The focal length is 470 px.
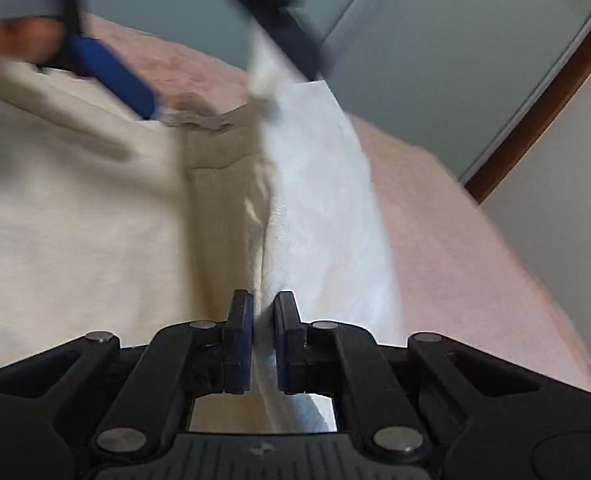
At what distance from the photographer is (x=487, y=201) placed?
1682mm

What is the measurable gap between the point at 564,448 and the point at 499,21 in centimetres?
140.2

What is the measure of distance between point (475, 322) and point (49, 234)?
0.410 m

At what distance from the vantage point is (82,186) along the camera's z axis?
274 millimetres

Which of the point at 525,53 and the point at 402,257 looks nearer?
the point at 402,257

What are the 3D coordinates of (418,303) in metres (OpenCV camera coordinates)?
(0.114, 0.061, 0.430)

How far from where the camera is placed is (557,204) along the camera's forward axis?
1447mm

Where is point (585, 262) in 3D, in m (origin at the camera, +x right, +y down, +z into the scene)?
(0.938, 0.094, 1.327)

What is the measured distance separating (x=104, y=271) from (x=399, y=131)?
49.18 inches

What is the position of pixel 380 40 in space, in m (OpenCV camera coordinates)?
(0.220, -0.496, 1.098)

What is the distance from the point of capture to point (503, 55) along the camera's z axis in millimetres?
1273

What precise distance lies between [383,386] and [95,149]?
11.22 inches

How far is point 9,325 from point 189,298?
0.307ft

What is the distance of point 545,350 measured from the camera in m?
0.527

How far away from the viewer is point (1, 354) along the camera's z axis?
177 mm

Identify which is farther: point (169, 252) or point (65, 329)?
point (169, 252)

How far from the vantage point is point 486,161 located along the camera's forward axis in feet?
5.390

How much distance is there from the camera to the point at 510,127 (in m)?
1.553

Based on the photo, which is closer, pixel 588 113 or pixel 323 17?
pixel 323 17

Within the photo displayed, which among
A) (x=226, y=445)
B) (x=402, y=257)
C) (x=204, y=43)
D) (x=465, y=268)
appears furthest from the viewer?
(x=204, y=43)

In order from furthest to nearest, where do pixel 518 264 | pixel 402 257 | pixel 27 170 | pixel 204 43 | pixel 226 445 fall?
pixel 204 43 → pixel 518 264 → pixel 402 257 → pixel 27 170 → pixel 226 445

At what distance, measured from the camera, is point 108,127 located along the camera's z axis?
12.52 inches

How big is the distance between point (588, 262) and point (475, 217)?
3.011 feet
